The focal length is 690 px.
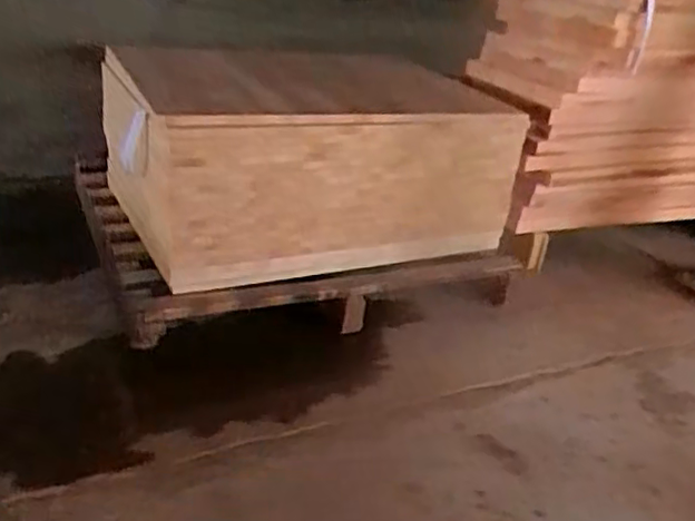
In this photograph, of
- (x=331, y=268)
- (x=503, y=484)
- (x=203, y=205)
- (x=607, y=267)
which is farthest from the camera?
(x=607, y=267)

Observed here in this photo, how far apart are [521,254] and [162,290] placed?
3.124 ft

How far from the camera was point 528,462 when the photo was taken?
3.873 ft

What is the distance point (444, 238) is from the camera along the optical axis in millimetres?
1534

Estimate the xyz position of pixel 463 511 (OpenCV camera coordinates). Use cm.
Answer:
(17.9, 38.6, 106.8)

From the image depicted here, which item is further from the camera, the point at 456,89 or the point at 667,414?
the point at 456,89

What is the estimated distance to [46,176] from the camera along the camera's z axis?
1946mm

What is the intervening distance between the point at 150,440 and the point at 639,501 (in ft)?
2.578

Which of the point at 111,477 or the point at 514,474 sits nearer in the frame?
the point at 111,477

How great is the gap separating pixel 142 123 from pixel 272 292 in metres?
0.403

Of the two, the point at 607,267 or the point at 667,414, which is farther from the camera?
the point at 607,267

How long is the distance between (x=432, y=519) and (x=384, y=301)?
556 mm

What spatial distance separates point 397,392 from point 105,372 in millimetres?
575

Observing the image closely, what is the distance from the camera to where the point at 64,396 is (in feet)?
4.421

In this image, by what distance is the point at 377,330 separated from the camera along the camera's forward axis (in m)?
1.506

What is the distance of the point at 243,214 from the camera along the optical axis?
129.4 cm

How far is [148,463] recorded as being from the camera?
3.487 feet

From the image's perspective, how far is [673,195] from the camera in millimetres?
1845

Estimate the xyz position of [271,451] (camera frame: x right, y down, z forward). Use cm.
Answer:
(-12.6, 31.5, 114.4)

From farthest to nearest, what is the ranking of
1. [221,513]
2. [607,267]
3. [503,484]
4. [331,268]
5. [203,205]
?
1. [607,267]
2. [331,268]
3. [203,205]
4. [503,484]
5. [221,513]

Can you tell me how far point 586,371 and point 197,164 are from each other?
0.853 metres

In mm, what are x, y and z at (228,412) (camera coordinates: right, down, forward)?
(-232, 297, 1356)

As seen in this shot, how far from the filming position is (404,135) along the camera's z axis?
1.393 meters
